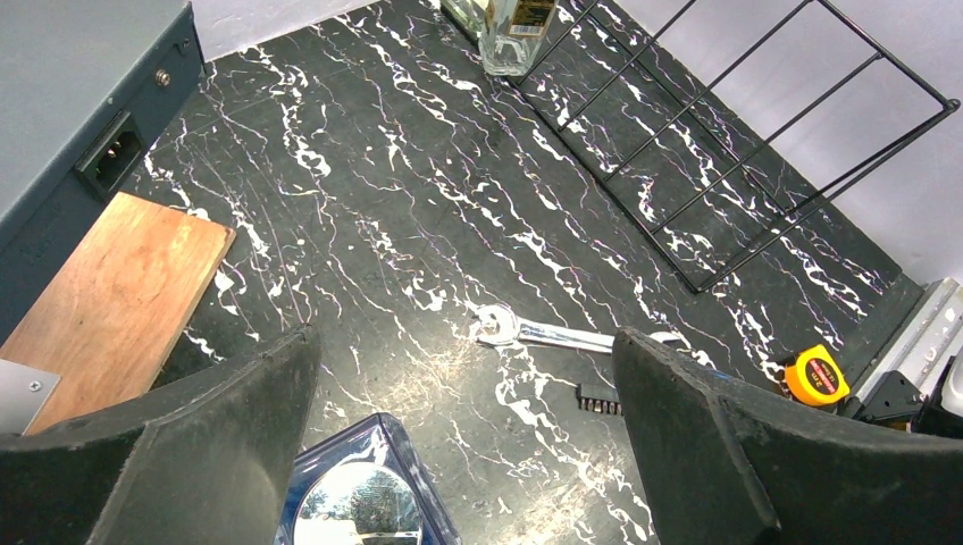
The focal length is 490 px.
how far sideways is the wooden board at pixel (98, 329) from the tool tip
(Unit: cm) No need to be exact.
Looks like 31 centimeters left.

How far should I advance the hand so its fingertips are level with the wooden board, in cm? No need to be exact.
Roughly 14 centimeters.

